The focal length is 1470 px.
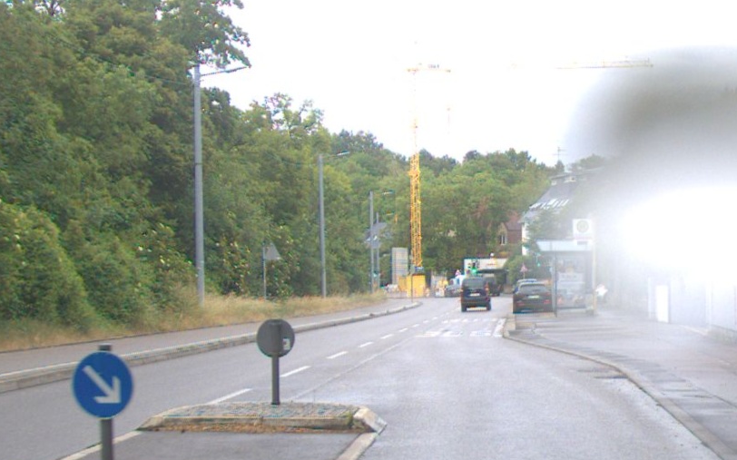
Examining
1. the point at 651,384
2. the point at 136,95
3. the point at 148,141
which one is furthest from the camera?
the point at 148,141

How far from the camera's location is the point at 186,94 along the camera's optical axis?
2522 inches

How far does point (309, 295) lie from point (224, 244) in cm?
1812

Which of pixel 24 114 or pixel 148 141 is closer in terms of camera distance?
pixel 24 114

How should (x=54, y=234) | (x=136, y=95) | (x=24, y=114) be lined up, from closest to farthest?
(x=54, y=234) < (x=24, y=114) < (x=136, y=95)

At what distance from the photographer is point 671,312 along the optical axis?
4539cm

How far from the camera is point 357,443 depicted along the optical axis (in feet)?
44.3

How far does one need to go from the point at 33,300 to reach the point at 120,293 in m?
4.79

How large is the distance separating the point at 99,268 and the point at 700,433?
27.9 m

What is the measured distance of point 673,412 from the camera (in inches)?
656

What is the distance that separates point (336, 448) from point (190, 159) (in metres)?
49.8

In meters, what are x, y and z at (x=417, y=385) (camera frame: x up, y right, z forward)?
(-2.18, 0.71, 21.66)

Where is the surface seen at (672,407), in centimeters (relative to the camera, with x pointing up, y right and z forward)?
(-203, 363, 1725)

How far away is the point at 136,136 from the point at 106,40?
8.10 metres

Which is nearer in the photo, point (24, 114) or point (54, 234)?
point (54, 234)

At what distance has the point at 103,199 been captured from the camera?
50.0 m

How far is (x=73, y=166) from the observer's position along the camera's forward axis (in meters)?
47.8

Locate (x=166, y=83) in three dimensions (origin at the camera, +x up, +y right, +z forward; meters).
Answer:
(5.74, -8.21, 62.18)

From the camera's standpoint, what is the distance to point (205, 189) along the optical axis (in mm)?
63318

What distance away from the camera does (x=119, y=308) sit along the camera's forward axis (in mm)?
40588

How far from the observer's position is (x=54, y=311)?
3525 centimetres

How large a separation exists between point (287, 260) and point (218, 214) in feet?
37.4
